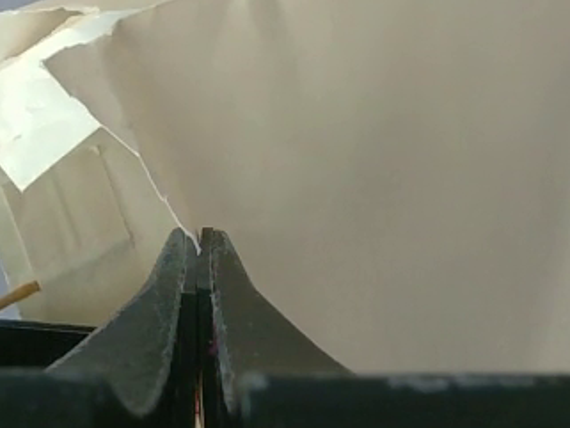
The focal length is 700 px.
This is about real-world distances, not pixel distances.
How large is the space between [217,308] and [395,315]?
4.12 inches

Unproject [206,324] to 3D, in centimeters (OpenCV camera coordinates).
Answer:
(-1.1, 1.5, 9.7)

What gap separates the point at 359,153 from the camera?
0.612 ft

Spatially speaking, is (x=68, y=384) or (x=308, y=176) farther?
(x=308, y=176)

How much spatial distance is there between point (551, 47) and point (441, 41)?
0.044 metres

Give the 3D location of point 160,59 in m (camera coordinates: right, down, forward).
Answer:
(-0.029, -0.035, 0.155)

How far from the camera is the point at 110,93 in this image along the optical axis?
14.9cm

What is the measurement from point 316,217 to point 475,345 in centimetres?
6.9

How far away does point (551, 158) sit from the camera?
22.6 centimetres

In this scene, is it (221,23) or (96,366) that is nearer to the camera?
(96,366)

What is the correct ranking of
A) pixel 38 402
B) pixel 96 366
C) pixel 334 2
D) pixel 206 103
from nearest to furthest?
pixel 38 402, pixel 96 366, pixel 206 103, pixel 334 2

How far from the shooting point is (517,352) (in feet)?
0.738

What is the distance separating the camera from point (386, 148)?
19.1 cm

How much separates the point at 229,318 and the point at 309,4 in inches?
4.32

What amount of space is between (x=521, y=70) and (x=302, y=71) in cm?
7.8

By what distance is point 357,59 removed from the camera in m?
0.186

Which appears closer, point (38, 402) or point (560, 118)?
point (38, 402)

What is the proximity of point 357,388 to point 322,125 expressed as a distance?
148 millimetres

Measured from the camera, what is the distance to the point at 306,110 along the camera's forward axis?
7.00 inches

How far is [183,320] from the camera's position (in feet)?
0.312

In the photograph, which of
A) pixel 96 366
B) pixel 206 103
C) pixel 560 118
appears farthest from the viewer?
pixel 560 118

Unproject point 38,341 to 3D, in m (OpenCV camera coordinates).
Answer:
(-0.079, 0.041, 0.220)

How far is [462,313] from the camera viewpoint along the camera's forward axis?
0.210 metres
